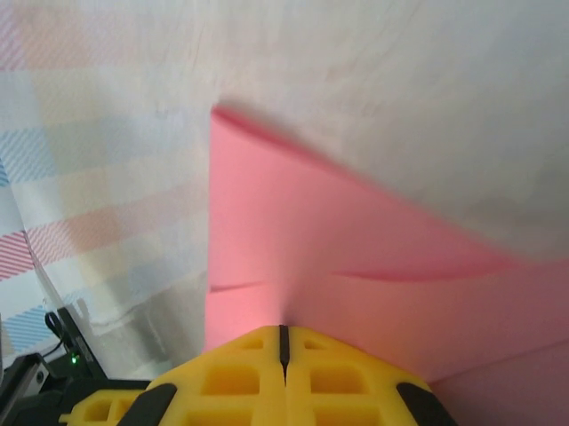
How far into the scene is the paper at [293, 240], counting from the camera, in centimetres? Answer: Depth: 8.0 centimetres.
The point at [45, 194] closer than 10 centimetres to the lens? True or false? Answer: False.
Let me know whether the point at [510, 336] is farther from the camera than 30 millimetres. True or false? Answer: True.
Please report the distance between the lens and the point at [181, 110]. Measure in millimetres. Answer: Maybe 100 millimetres.
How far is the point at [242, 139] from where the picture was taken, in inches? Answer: 3.2 inches from the camera.
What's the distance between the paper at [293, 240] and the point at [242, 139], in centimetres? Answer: It comes to 2.7 centimetres.
